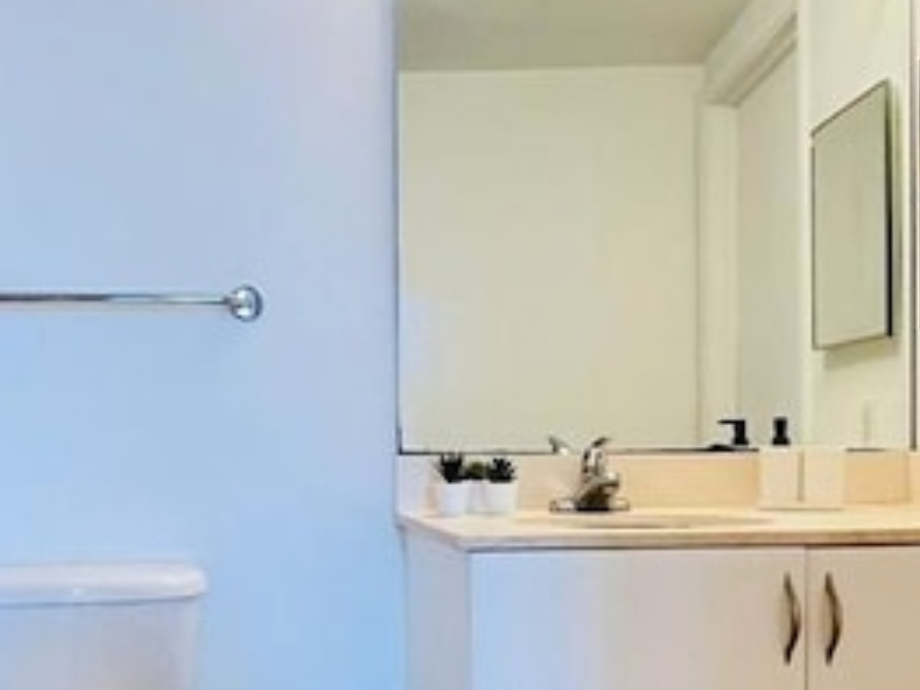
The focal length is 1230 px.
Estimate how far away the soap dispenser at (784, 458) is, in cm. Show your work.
Endpoints: (785, 416), (778, 512)
True span ≈ 18.1 cm
Span in pixels = √((785 − 778)² + (512 − 416)²) = 96 px
Distance from the camera = focal length × true span ÷ span in pixels = 1230 × 18.1 ÷ 96 = 231.9 cm
